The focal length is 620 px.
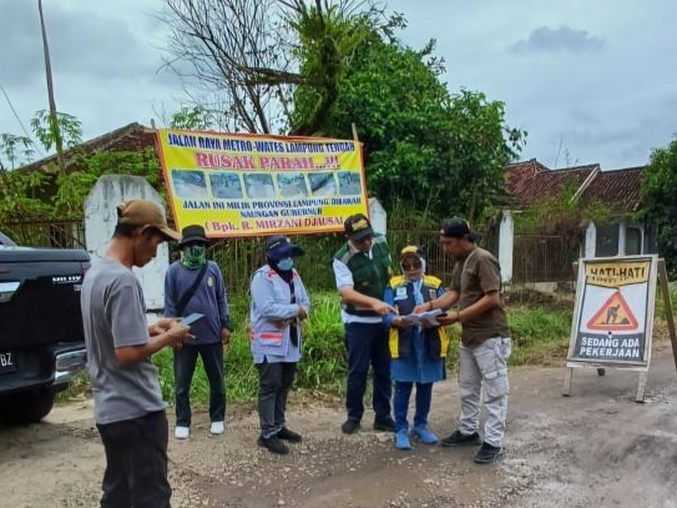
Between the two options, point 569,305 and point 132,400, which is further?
point 569,305

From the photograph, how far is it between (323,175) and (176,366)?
3996mm

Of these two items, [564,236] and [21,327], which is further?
[564,236]

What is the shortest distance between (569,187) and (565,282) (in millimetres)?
5017

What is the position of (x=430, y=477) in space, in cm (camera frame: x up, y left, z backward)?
(-147, -60, -409)

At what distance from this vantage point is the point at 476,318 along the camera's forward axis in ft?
14.9

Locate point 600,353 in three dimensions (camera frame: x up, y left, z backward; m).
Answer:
(-1.01, -2.65, -6.39)

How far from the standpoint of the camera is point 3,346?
395cm

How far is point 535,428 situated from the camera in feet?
16.9

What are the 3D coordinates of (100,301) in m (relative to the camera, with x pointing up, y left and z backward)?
(-0.19, 0.95, -2.41)

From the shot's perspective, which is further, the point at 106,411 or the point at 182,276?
the point at 182,276

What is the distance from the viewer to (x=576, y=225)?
15.3 meters

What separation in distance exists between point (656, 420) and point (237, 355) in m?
4.07

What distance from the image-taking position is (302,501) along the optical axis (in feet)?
12.2

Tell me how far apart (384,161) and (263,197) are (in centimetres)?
414

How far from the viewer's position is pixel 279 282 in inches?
184

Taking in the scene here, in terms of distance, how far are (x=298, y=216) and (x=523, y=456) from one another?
4268 mm

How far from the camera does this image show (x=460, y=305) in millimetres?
4641

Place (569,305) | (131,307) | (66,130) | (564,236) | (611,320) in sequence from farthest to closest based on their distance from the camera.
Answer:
(564,236), (569,305), (66,130), (611,320), (131,307)

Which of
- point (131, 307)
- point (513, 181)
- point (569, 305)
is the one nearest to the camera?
point (131, 307)

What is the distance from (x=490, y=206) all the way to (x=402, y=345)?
9.01 metres

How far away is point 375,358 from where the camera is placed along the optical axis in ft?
16.5

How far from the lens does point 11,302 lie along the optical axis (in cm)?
397
